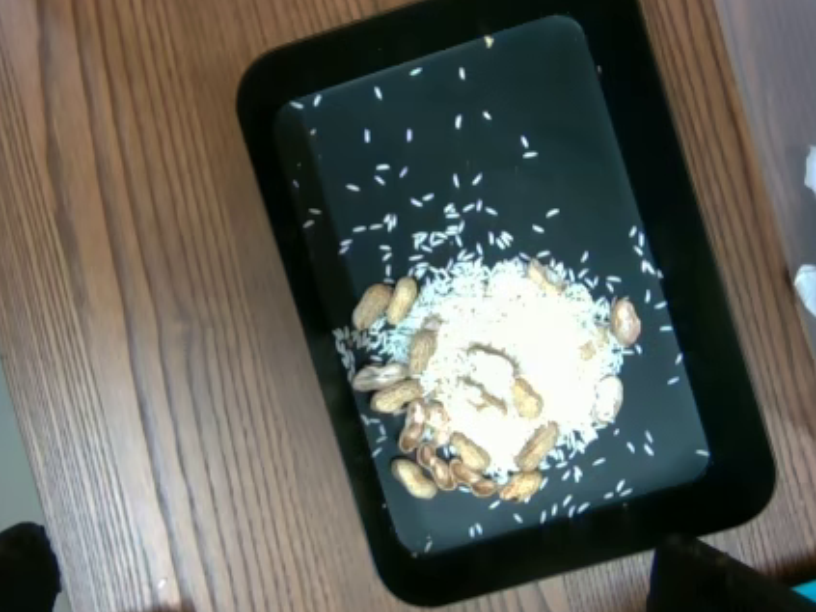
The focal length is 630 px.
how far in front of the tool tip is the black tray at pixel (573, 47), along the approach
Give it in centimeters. about 27.8 cm
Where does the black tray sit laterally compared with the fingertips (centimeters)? right by 11.1 cm
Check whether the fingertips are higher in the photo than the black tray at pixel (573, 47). no
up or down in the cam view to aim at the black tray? up
